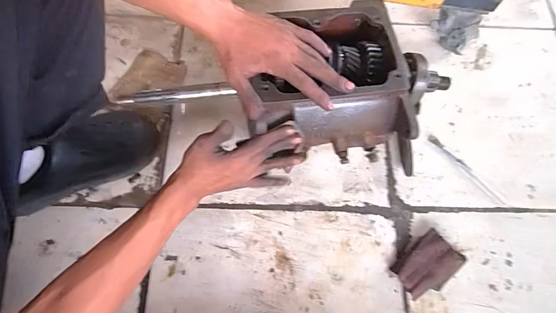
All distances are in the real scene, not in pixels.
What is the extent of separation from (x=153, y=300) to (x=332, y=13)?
492 mm

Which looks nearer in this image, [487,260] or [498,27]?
[487,260]

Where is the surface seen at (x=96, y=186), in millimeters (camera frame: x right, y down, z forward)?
(-310, 52, 583)

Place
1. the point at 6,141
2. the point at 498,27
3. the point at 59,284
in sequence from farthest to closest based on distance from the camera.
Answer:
the point at 498,27
the point at 6,141
the point at 59,284

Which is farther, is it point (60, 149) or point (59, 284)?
point (60, 149)

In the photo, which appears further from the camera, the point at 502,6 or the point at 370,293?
the point at 502,6

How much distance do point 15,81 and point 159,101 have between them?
0.522ft

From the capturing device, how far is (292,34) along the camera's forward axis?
423mm

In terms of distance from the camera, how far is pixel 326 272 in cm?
55.1

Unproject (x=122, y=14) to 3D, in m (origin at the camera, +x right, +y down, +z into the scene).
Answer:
(-0.324, -0.297, 0.712)

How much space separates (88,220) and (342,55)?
483 millimetres

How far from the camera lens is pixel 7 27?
0.338m

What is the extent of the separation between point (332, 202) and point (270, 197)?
107 mm

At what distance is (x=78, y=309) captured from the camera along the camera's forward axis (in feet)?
1.049

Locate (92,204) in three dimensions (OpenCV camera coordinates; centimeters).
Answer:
(-31.3, 8.0, 57.5)

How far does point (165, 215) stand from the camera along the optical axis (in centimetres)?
40.7

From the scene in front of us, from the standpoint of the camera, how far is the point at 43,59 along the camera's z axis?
376 mm

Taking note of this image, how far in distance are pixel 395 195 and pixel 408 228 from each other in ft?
0.191

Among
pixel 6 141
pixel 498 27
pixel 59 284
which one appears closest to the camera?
pixel 59 284

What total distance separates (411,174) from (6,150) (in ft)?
1.945

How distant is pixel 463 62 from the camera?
2.315ft

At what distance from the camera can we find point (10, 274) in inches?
20.57

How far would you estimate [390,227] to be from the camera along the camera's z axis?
1.908 ft
